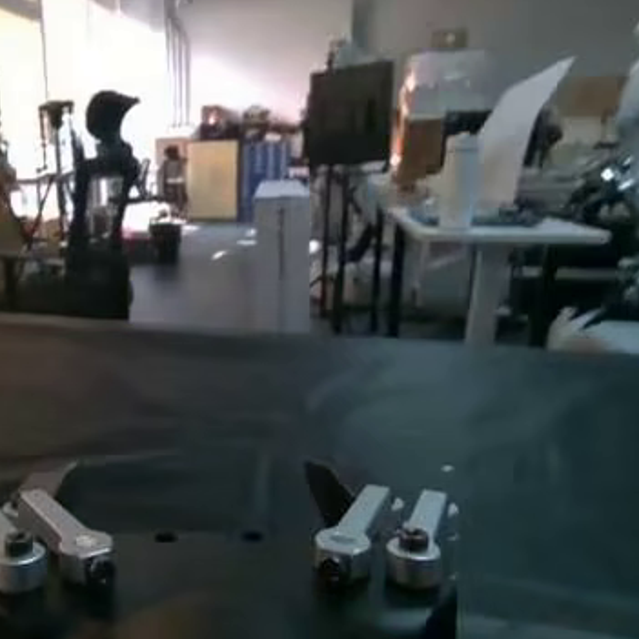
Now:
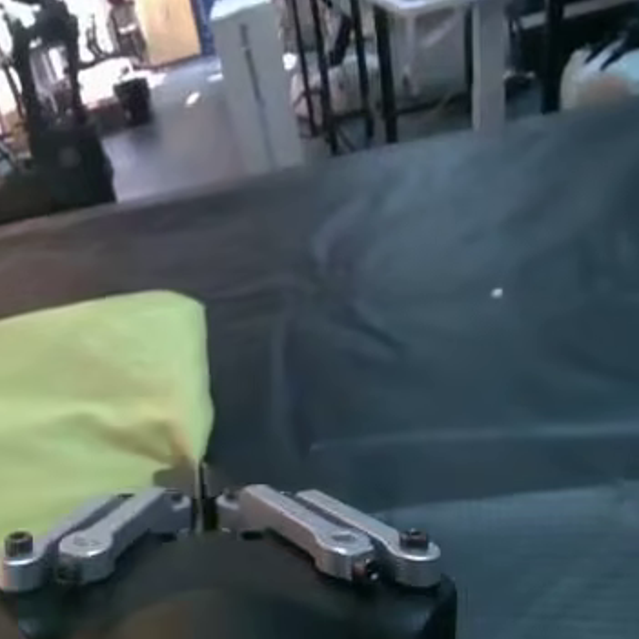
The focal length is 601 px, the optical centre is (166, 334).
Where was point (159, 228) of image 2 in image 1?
[178, 351]
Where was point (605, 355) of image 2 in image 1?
[524, 535]
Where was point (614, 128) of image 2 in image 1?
[569, 369]
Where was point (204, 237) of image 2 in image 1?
[216, 368]
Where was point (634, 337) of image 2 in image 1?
[549, 527]
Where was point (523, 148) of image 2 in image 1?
[494, 365]
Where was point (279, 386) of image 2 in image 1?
[257, 497]
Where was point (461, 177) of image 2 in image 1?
[440, 375]
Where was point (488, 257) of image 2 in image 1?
[448, 441]
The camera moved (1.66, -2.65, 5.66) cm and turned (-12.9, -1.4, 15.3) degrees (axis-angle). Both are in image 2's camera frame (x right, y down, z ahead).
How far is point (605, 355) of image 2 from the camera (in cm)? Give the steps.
Match in image 1: (524, 535)
Lens distortion: small
Without the rotation = (524, 535) rotated by (12.9, 1.4, -15.3) degrees = (555, 296)
Shift in y = 296 − 355 = -59 px
Pixels from centre = 296 − 334 = -38 px
Depth = (focal length × move down − pixels from centre × move ahead) ÷ shift = (601 × (-2.65) − (-38) × 5.66) ÷ (-59) = (-1592.65 − (-215.08)) ÷ (-59) = -1377.57 ÷ (-59) = 23.3 cm
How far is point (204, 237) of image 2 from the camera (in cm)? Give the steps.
Match in image 1: (216, 368)
Lens distortion: small
Without the rotation = (216, 368) rotated by (12.9, 1.4, -15.3) degrees = (221, 216)
Shift in y = 216 − 237 = -21 px
Pixels from centre = 216 − 334 = -118 px
Depth = (focal length × move down − pixels from centre × move ahead) ÷ shift = (601 × (-2.65) − (-118) × 5.66) ÷ (-21) = (-1592.65 − (-667.88)) ÷ (-21) = -924.77 ÷ (-21) = 44.0 cm
